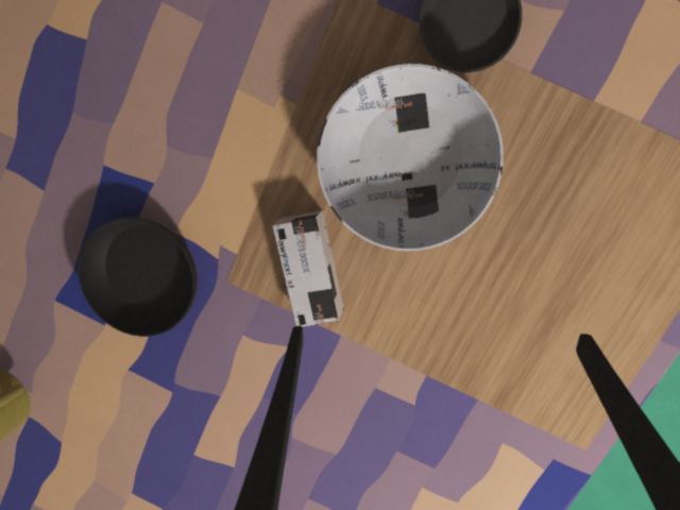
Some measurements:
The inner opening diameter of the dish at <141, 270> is 10.5 cm.
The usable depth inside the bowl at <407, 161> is 4.7 cm.
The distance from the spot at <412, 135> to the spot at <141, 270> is 27.3 cm.
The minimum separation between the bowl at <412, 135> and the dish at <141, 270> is 13.8 cm.
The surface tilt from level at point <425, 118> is 0°.
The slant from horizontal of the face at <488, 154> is 62°.
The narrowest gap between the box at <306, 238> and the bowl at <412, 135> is 2.1 cm.
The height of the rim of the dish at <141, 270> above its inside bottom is 2.5 cm.
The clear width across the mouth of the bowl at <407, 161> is 13.1 cm.
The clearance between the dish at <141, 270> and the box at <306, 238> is 8.0 cm.
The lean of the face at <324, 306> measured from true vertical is 90°.
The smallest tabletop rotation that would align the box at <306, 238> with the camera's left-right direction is 78°.
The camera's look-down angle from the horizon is 73°.
